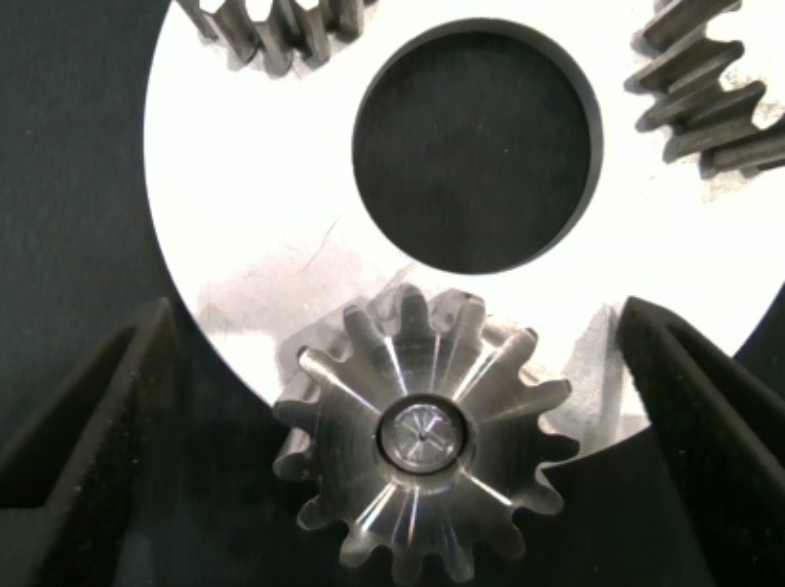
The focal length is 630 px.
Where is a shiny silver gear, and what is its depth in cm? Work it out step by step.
Position in the image: (409, 405)
Endpoints: (286, 389), (543, 475)
Size in pixels = sqrt((543 - 286)^2 + (475 - 389)^2) = 271 px
True size: about 4.6 cm
Depth = focal length * true size / size in pixels = 630 * 4.6 / 271 = 10.7 cm
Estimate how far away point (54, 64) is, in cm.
13.2
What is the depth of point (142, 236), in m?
0.136
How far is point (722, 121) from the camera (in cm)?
10.5
